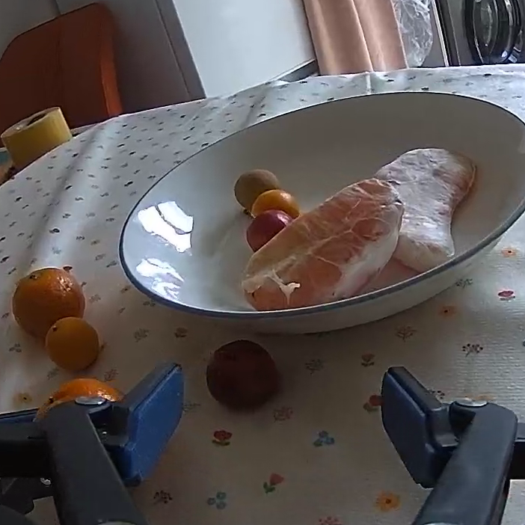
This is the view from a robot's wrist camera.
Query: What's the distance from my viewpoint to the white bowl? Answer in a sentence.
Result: The white bowl appears at a camera distance of 28.7 cm.
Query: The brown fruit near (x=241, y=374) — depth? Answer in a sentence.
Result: The brown fruit near (x=241, y=374) is at a depth of 19.8 cm.
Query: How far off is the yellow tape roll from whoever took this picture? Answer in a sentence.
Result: The distance from the camera to the yellow tape roll is 57.8 cm.
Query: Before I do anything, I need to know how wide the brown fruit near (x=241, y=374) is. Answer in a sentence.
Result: The physical width of the brown fruit near (x=241, y=374) comes out to 2.7 cm.
